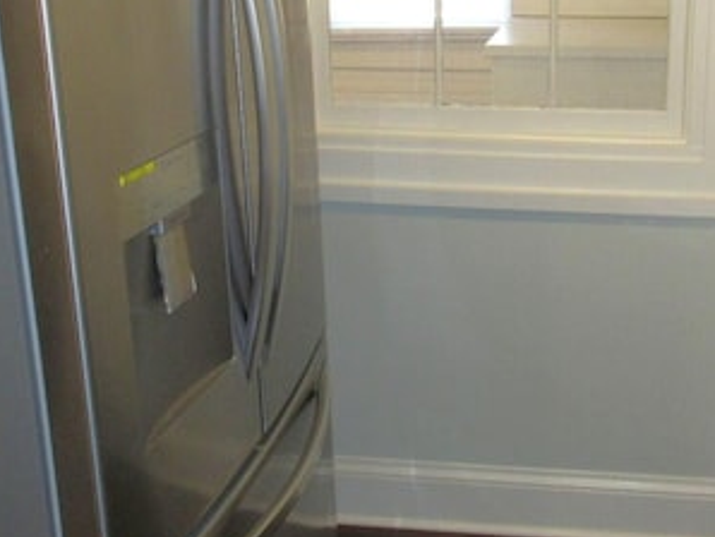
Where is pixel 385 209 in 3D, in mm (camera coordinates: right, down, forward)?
(65, -136, 2379)

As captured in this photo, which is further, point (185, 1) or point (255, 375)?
point (255, 375)

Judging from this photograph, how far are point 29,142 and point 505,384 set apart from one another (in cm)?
155

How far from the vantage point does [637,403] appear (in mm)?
2398

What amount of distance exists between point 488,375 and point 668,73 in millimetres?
819

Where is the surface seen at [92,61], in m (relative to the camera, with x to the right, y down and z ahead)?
(-0.29, -0.23, 1.16)

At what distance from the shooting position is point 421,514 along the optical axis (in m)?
2.62

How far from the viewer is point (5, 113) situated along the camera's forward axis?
3.73 feet

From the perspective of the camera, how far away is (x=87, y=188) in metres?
1.18

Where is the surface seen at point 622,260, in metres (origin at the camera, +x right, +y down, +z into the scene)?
(0.59, -0.02, 2.28)

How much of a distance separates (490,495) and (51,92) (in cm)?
174

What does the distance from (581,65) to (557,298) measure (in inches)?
21.0

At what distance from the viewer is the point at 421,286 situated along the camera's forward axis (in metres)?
2.42

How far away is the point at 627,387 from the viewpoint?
2.39 meters

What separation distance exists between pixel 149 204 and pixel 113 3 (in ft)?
0.82

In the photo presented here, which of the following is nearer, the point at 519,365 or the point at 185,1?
the point at 185,1

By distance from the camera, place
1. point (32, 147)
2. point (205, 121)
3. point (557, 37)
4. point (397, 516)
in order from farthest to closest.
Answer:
point (397, 516), point (557, 37), point (205, 121), point (32, 147)

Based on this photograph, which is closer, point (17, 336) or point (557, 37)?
point (17, 336)

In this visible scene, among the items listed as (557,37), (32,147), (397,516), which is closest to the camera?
(32,147)

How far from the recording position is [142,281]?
4.29 feet

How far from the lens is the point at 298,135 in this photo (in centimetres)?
176

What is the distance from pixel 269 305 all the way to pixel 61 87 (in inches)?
22.6

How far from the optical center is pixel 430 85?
2323 millimetres
